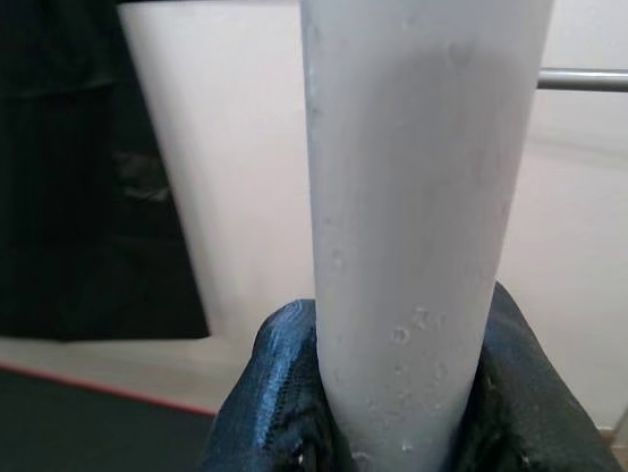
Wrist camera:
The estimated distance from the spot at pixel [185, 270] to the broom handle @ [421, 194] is 49.9 cm.
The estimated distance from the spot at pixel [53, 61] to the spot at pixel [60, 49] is 1.2 cm.
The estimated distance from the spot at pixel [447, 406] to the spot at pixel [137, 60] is 45.3 cm.
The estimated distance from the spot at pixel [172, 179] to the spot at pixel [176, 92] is 9.7 cm.
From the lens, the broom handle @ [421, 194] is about 5.5 cm away.
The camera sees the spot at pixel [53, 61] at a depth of 40.5 cm.
